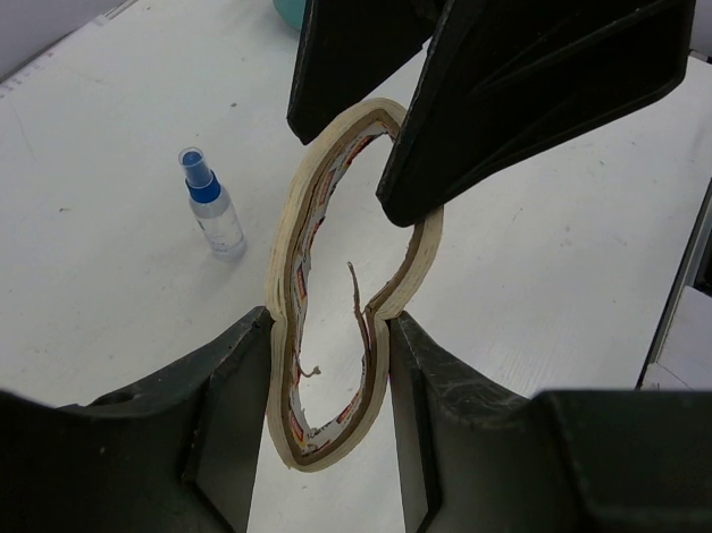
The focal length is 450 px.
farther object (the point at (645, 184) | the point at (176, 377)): The point at (645, 184).
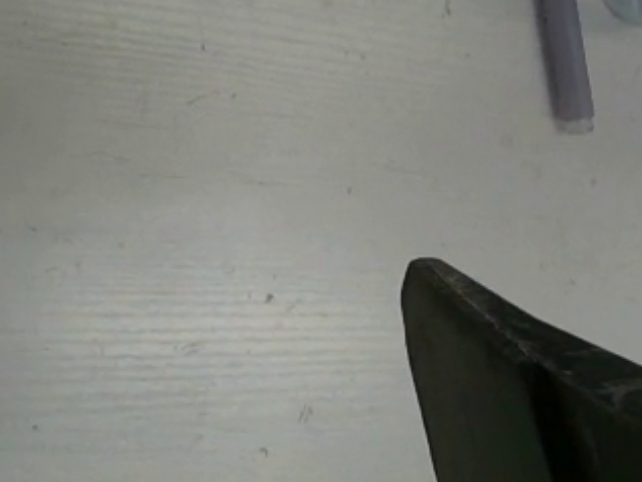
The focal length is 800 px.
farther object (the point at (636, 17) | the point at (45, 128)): The point at (636, 17).
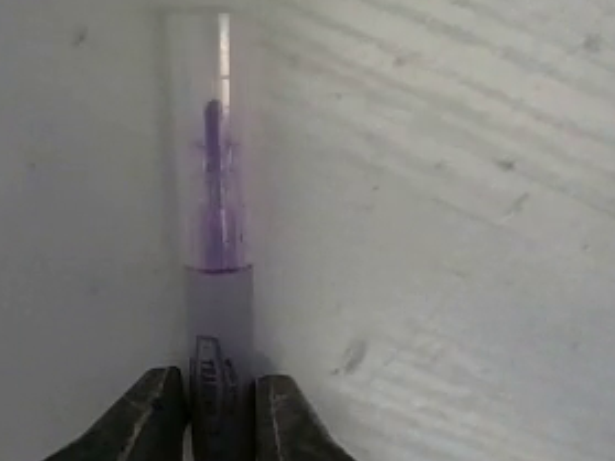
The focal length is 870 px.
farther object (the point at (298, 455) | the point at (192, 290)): The point at (192, 290).
